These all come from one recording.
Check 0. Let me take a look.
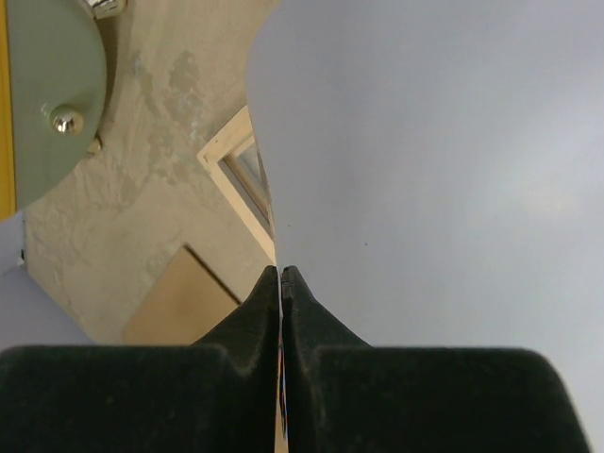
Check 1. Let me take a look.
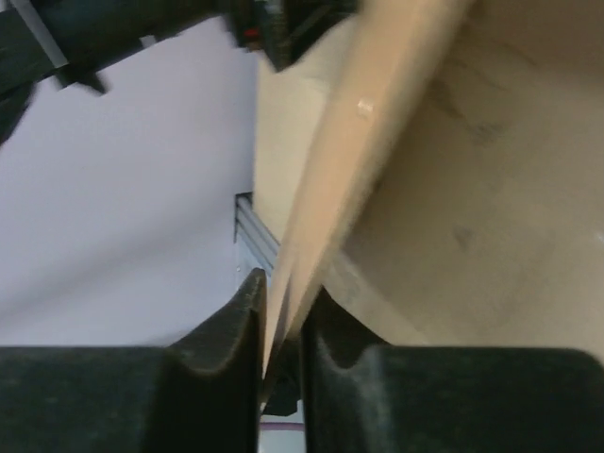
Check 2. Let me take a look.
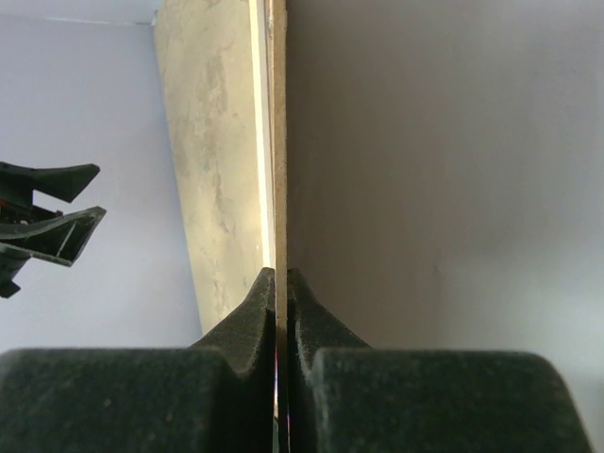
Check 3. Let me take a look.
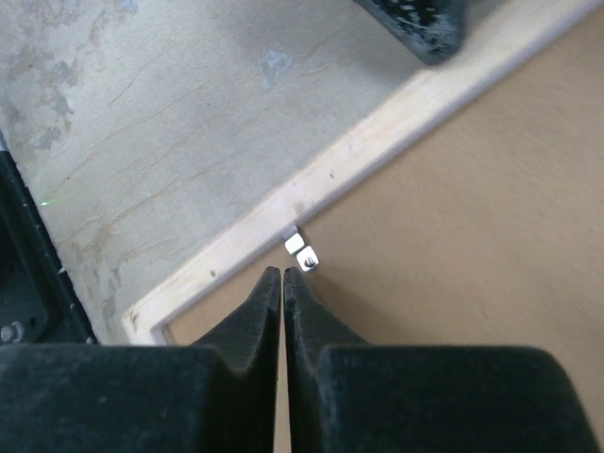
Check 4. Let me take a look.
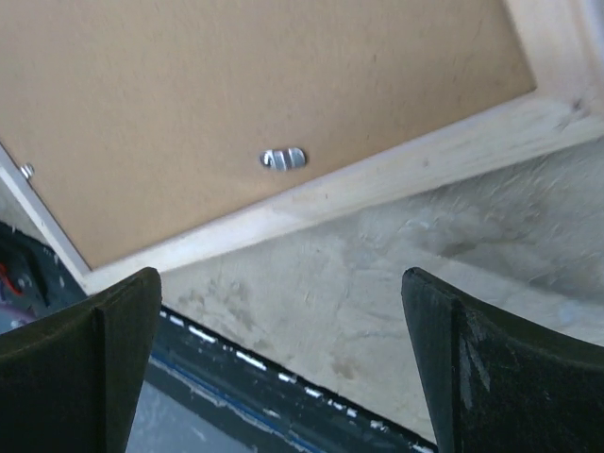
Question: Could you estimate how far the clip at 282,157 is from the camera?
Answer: Approximately 169 millimeters.

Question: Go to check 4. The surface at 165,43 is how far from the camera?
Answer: Its depth is about 171 millimeters.

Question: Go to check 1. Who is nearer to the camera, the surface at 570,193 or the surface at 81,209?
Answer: The closer one is the surface at 570,193.

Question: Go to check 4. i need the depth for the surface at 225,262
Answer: Roughly 230 millimeters from the viewpoint.

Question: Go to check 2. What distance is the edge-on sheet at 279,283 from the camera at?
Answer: 110 millimeters from the camera.

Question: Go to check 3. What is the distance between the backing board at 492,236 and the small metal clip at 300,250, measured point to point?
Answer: About 68 millimeters, straight-line.

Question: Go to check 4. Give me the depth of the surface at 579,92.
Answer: Looks like 112 millimeters.

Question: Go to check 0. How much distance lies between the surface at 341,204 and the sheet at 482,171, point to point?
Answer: About 74 millimeters, straight-line.

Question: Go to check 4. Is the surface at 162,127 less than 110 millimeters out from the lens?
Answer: no

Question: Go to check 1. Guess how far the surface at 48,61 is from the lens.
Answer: Approximately 236 millimeters.

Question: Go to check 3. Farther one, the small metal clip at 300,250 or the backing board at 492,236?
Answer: Farther: the small metal clip

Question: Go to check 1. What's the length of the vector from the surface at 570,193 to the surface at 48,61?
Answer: It's about 299 millimeters.

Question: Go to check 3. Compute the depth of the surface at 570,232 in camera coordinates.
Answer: The depth is 122 millimeters.

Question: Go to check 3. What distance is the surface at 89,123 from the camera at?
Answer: 236 millimeters or so.

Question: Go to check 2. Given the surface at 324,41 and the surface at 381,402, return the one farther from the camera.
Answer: I'd go with the surface at 324,41.

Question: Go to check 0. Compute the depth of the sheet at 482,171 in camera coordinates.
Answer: The camera is 214 millimeters from the sheet at 482,171.

